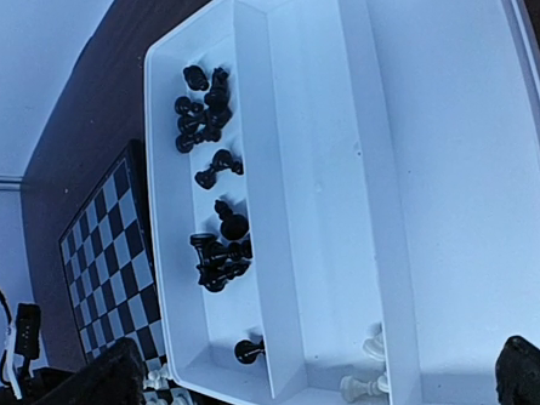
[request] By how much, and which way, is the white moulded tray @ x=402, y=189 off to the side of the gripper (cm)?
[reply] right by 4.2
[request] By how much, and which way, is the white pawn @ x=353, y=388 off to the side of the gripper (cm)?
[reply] right by 1.9
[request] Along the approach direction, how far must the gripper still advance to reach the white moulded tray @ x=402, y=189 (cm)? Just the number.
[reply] 12.0
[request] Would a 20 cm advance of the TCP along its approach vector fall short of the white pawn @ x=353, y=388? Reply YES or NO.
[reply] NO
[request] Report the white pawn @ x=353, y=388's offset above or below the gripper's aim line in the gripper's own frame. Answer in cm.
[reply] down by 11.7
